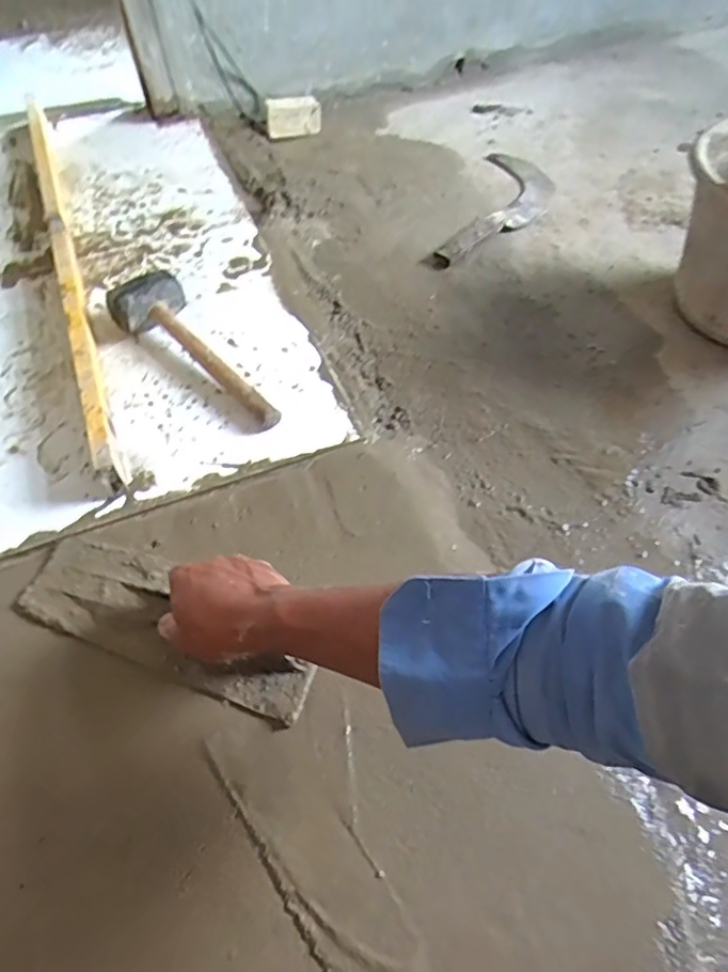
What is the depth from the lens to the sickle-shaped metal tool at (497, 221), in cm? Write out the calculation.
Opposite edges: (511, 155), (442, 269)
Actual size across the view ≈ 22.2 cm
Size in pixels = √((511 − 442)² + (269 − 155)²) = 133 px
Focal length ≈ 620 px
Distance from the camera = focal length × actual size ÷ size in pixels = 620 × 22.2 ÷ 133 = 103.5 cm
